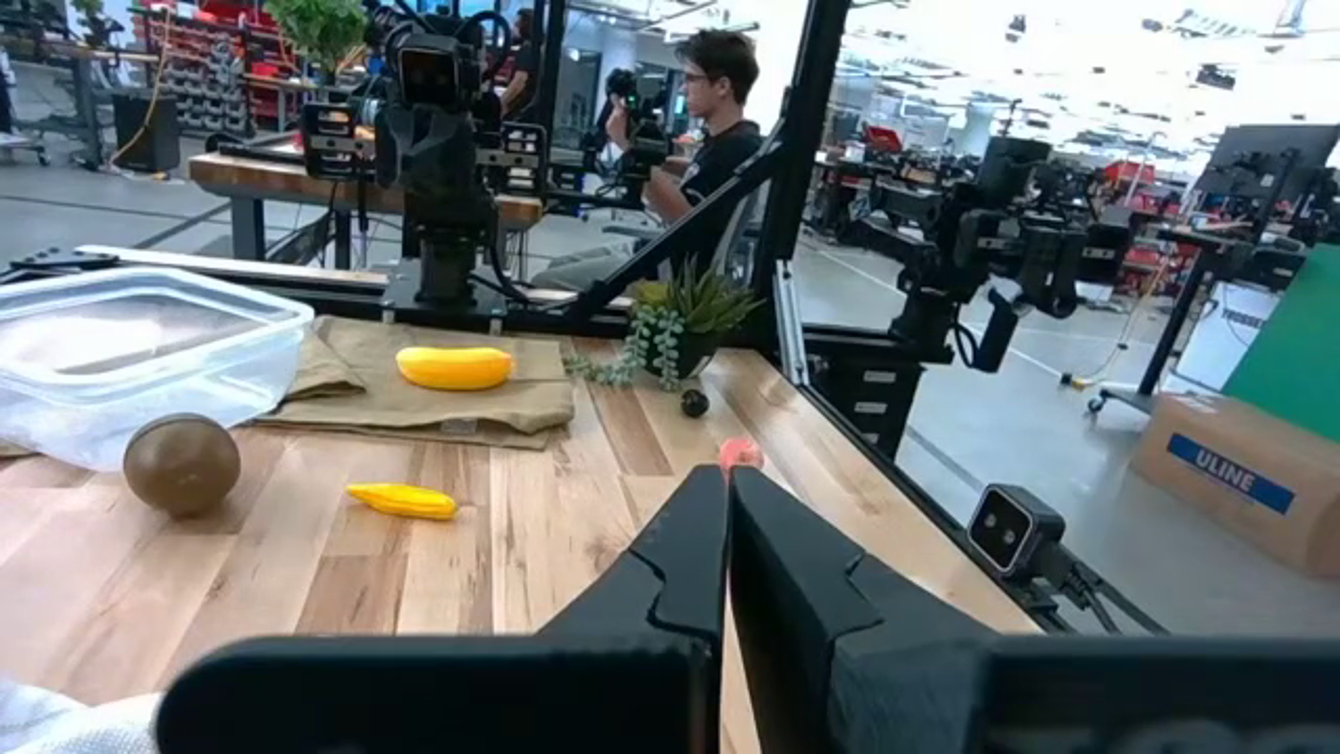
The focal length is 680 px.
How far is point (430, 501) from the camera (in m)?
0.402
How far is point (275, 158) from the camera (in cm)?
164.2
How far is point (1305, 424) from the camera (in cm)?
303.3
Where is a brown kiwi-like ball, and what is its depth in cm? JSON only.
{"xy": [183, 459], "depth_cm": 36.0}
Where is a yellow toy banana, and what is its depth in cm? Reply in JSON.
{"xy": [392, 499], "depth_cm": 39.9}
